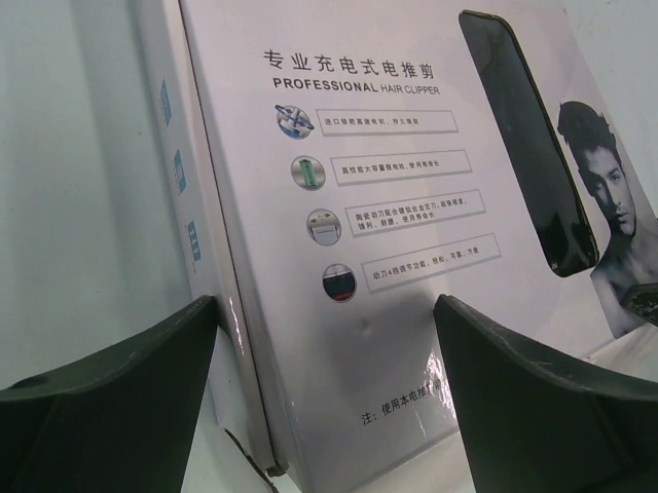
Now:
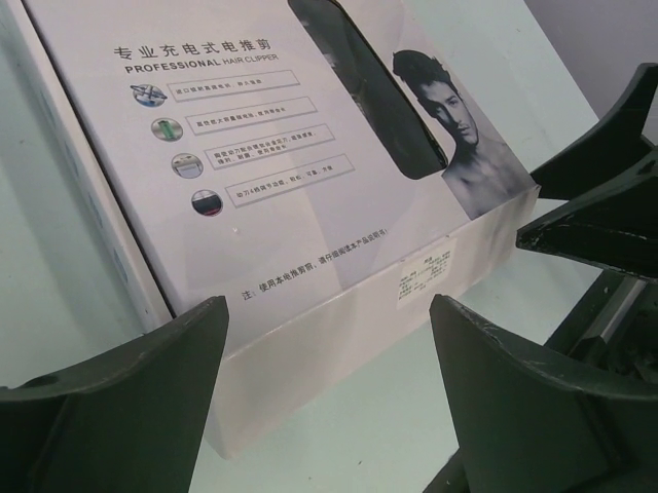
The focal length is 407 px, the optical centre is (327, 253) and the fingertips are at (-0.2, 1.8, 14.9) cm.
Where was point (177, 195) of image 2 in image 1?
[308, 267]
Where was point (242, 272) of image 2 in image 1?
[365, 385]
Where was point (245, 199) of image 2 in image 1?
[381, 283]
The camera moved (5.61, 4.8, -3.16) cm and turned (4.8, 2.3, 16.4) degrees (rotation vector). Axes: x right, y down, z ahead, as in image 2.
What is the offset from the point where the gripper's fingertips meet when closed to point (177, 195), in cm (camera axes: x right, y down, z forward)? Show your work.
Match in image 1: (308, 267)
Lens distortion: small
Without the rotation = (308, 267) rotated by (-4.8, -2.3, -16.4) degrees = (301, 308)
Disparity in x = 301 - 177 = 124 px
Pixels from centre = 301 - 327 = -26 px
Depth = (focal length × move right - pixels from centre × move ahead) / disparity = (407 × 5.61 - (-26) × (-3.16)) / 124 = (2283.27 - 82.16) / 124 = 2201.11 / 124 = 17.8 cm
Right of the camera = (x - centre x) × depth / focal length = (177 - 327) × 17.8 / 407 = -6.6 cm
Down from the camera = (y - centre y) × depth / focal length = (195 - 253) × 17.8 / 407 = -2.5 cm
From the fingertips = (right, down, depth) - fingertips = (-6.6, -2.5, 17.8) - (-0.2, 1.8, 14.9) = (-6.4, -4.3, 2.9) cm
Would the fingertips close on that exact spot? no
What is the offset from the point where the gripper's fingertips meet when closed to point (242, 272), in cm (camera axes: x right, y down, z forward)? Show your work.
Match in image 1: (365, 385)
Lens distortion: small
Without the rotation = (365, 385) rotated by (-4.8, -2.3, -16.4) degrees = (391, 408)
Disparity in x = 391 - 242 = 149 px
Pixels from centre = 391 - 327 = 64 px
Depth = (focal length × move right - pixels from centre × move ahead) / disparity = (407 × 5.61 - 64 × (-3.16)) / 149 = (2283.27 - (-202.24)) / 149 = 2485.51 / 149 = 16.7 cm
Right of the camera = (x - centre x) × depth / focal length = (242 - 327) × 16.7 / 407 = -3.5 cm
Down from the camera = (y - centre y) × depth / focal length = (272 - 253) × 16.7 / 407 = 0.8 cm
From the fingertips = (right, down, depth) - fingertips = (-3.5, 0.8, 16.7) - (-0.2, 1.8, 14.9) = (-3.3, -1.0, 1.8) cm
Would the fingertips close on that exact spot? no
